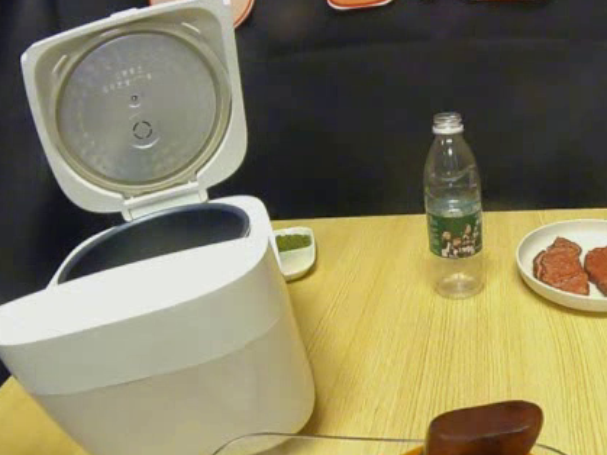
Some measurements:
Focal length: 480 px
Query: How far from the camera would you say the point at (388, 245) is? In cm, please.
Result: approx. 66.6 cm
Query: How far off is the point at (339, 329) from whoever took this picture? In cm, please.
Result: approx. 49.1 cm
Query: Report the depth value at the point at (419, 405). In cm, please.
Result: approx. 35.3 cm
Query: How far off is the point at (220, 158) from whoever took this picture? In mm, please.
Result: approx. 505 mm
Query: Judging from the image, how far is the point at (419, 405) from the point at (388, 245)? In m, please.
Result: approx. 0.344 m
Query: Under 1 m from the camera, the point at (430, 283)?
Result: yes
